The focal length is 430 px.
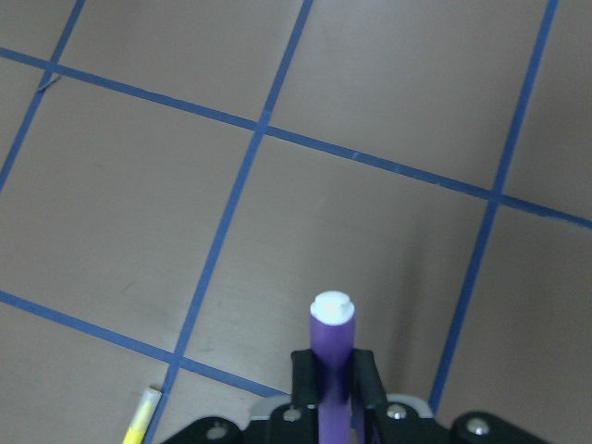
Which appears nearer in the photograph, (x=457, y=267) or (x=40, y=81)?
(x=457, y=267)

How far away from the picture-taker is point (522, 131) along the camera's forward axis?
42.0 centimetres

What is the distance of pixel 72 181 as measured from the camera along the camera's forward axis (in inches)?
17.23

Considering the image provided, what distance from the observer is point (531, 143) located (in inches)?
16.44

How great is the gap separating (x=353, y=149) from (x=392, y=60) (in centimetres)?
10.2

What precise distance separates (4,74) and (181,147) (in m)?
0.216

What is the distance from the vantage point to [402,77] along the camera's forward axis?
435mm

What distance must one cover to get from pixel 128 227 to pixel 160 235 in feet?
0.112

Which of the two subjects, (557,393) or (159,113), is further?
(159,113)

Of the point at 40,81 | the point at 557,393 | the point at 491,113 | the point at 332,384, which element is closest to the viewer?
the point at 332,384

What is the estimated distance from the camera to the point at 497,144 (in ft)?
1.376

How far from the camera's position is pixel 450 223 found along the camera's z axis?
0.411 metres

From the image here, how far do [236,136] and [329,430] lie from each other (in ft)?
1.195

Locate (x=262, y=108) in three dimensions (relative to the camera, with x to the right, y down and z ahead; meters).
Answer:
(-0.037, -0.118, 0.438)

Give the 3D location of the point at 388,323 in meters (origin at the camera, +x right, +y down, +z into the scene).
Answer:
(0.085, 0.093, 0.401)

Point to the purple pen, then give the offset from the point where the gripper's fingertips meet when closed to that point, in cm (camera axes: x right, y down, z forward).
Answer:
[330,371], offset (-0.2, -0.8, -1.6)

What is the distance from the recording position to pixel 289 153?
430 millimetres

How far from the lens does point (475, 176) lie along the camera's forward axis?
0.416 m
